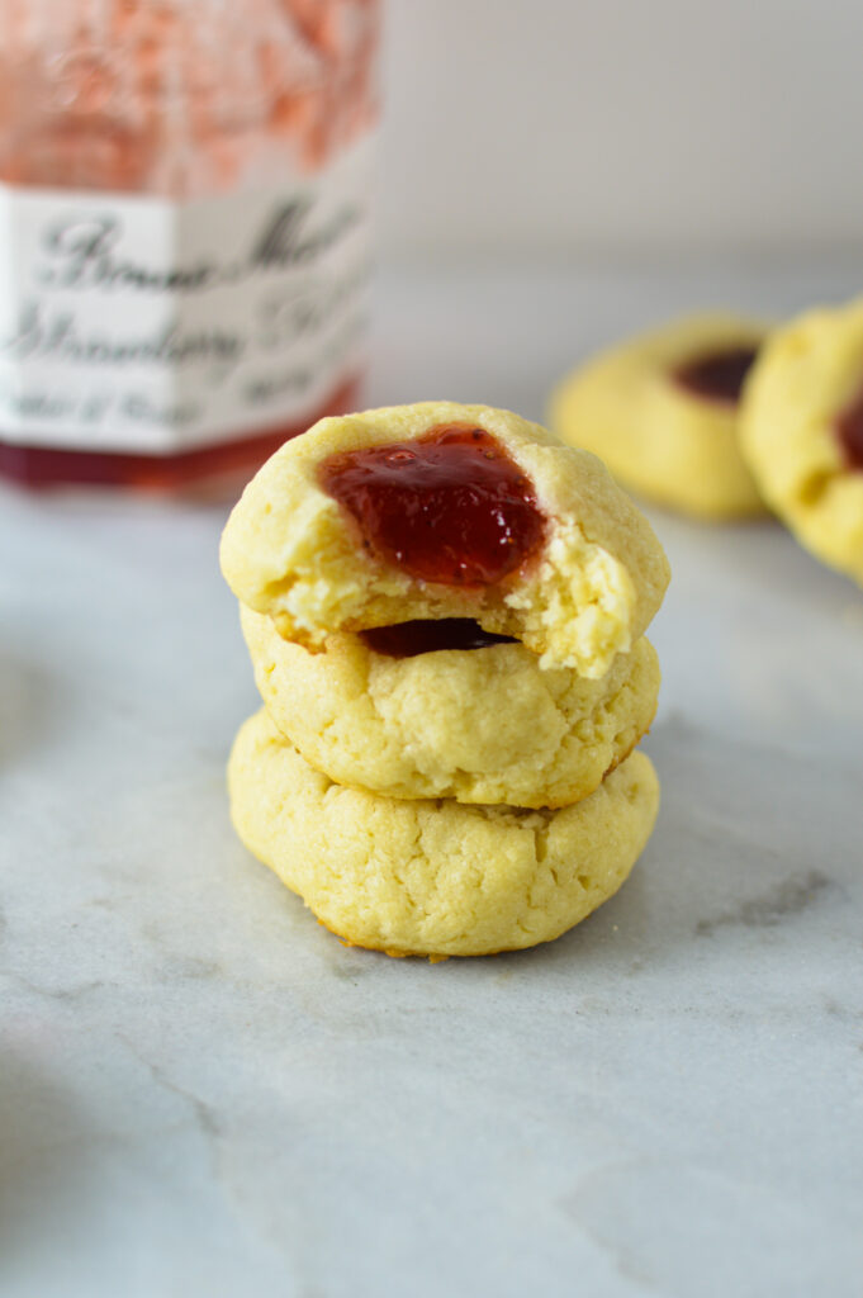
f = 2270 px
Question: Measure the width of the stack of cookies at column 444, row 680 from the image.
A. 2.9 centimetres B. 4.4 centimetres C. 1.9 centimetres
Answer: B

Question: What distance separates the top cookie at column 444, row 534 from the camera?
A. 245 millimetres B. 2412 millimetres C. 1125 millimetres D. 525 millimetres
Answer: A

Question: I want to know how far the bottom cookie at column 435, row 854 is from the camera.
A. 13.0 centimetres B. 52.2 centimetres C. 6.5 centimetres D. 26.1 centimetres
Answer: D

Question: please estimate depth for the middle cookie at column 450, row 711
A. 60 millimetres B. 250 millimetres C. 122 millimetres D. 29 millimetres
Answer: B

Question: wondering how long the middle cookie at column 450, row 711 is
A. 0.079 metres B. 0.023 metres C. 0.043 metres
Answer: C

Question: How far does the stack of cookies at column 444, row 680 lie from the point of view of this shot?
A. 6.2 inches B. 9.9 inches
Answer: B

